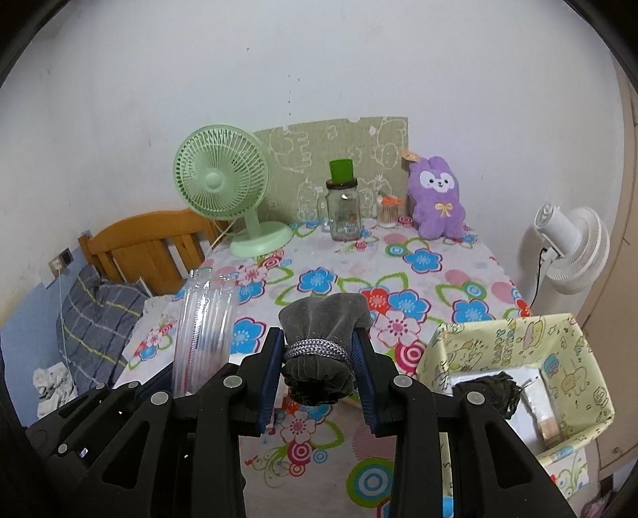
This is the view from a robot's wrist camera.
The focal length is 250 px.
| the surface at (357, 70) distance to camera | 45 cm. |
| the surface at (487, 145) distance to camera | 49 cm. |
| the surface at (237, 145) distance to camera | 40 cm. |
